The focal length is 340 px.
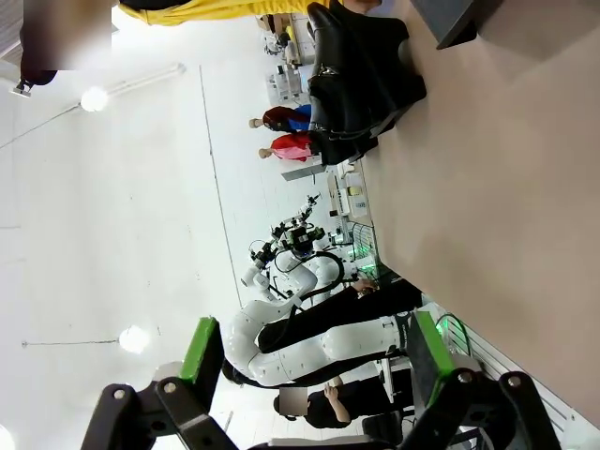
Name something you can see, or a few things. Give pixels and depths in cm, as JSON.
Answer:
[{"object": "black shoes", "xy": [361, 84], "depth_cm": 55.8}]

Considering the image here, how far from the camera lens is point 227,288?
5.921 m

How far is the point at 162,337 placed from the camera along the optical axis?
18.224 ft

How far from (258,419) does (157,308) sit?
9.084ft

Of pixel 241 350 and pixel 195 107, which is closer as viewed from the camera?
pixel 241 350

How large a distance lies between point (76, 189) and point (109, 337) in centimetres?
250.0

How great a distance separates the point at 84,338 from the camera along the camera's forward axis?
15.129 feet

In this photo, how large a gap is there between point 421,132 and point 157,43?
4940 mm

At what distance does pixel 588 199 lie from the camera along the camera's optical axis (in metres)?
0.208

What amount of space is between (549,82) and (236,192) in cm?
576.2

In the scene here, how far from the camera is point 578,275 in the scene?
231 millimetres

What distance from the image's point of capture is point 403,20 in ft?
1.649

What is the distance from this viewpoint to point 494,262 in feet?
1.302

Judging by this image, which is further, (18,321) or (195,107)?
(195,107)

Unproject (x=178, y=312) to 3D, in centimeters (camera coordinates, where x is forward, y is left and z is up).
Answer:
(565.3, 216.9, -144.7)

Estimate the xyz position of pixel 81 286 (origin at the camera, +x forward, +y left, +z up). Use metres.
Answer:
(4.694, 3.589, -0.902)

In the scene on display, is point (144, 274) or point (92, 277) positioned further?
point (144, 274)

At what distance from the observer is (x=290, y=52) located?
4056 millimetres
